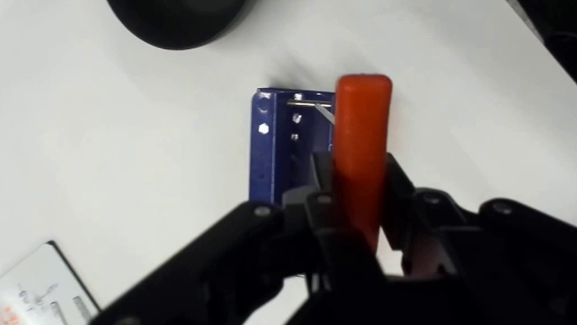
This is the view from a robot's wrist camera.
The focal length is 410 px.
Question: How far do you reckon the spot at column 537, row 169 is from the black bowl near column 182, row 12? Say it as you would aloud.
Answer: Fourteen inches.

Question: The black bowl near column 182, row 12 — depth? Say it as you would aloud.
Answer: Sixteen inches.

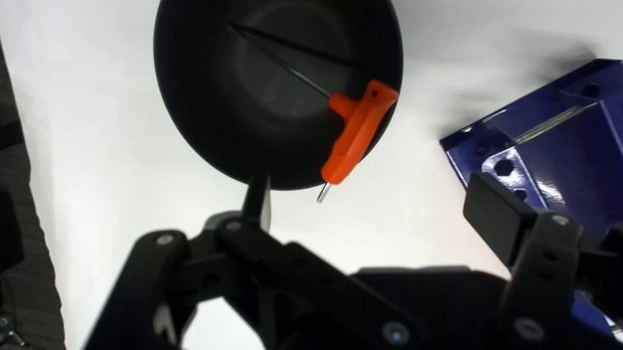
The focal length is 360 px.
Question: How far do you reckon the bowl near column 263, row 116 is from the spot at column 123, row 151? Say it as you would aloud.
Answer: Seven inches.

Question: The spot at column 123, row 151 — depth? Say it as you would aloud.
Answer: Fifteen inches.

